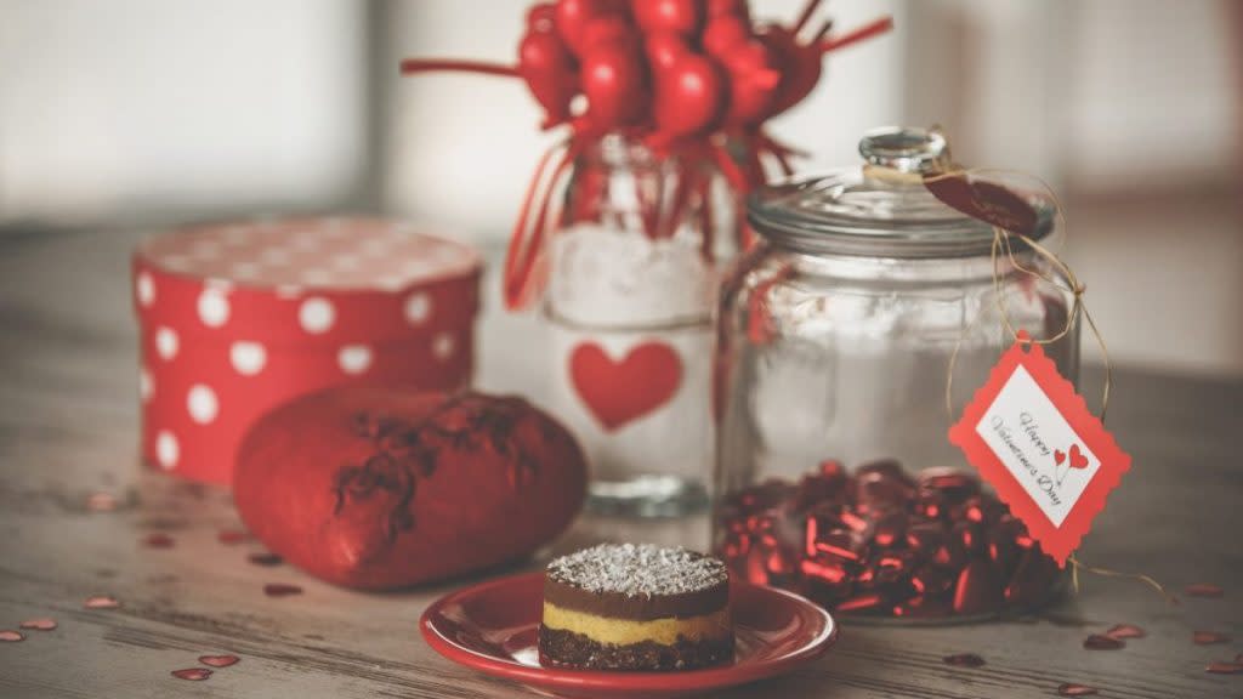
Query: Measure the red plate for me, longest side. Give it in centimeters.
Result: 15.1
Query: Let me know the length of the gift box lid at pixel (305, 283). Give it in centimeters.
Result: 16.4
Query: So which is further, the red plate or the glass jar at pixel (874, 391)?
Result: glass jar
